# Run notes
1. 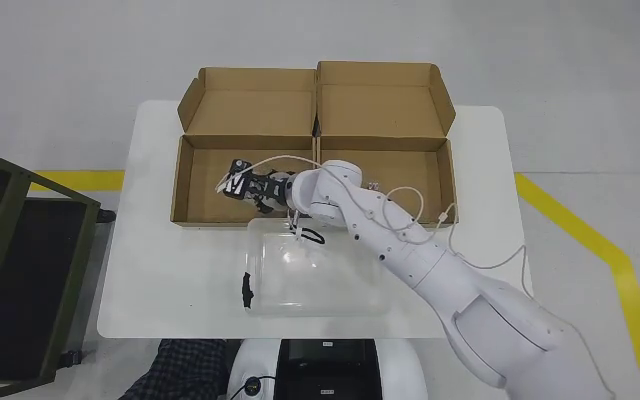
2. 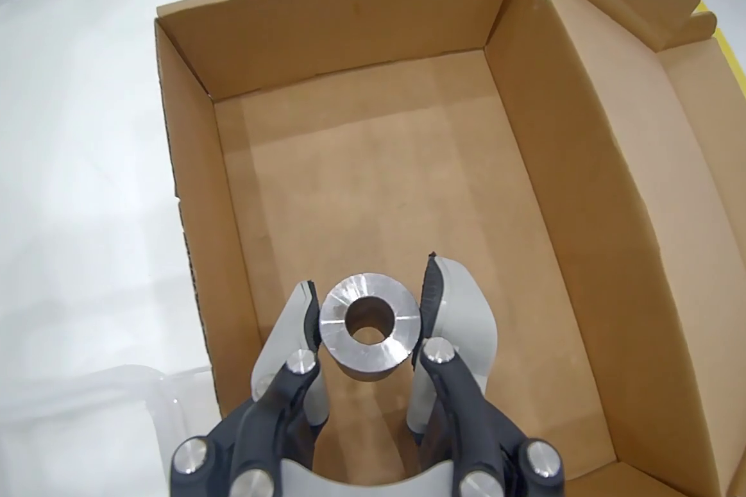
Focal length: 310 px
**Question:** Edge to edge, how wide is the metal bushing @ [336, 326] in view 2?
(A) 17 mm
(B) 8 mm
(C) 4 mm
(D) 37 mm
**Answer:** D

